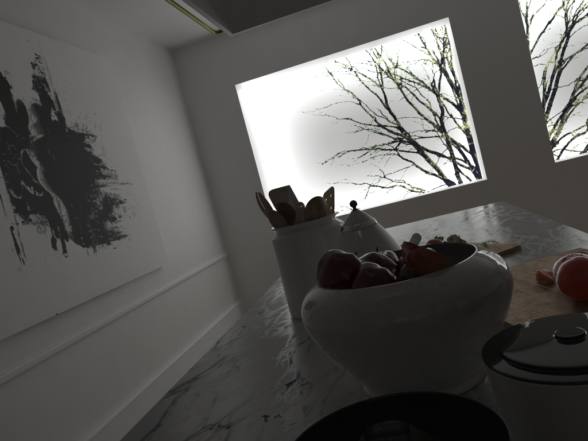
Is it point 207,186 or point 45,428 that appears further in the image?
point 207,186

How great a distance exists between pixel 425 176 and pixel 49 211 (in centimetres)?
308

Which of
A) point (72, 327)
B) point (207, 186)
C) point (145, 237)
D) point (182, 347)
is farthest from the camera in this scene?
point (207, 186)

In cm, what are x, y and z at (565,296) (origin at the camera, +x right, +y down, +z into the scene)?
(40, 11, 75)

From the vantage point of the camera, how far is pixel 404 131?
4376 millimetres

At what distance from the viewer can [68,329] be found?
227 centimetres

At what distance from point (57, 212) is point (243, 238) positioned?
212cm

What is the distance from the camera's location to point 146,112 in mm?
3532

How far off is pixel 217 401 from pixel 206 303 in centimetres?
301

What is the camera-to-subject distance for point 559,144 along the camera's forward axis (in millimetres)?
4152

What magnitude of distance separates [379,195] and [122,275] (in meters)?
2.49

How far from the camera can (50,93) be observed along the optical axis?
2482 millimetres

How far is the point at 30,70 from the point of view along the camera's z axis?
238 cm

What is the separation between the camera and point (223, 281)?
4.14 m

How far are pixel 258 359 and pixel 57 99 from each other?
2124 mm

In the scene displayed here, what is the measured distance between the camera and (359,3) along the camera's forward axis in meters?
3.94

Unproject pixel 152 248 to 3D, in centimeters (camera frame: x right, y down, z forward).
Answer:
(-86, 17, 308)

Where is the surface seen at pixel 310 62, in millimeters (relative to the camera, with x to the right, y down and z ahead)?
(137, -1277, 4125)

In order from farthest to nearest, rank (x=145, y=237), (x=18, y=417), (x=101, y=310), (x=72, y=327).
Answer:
(x=145, y=237) → (x=101, y=310) → (x=72, y=327) → (x=18, y=417)

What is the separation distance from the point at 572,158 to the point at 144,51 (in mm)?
3270

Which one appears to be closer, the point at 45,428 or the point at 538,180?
the point at 45,428

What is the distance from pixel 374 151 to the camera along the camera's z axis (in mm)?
4444

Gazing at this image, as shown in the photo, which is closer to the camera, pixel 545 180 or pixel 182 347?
pixel 182 347
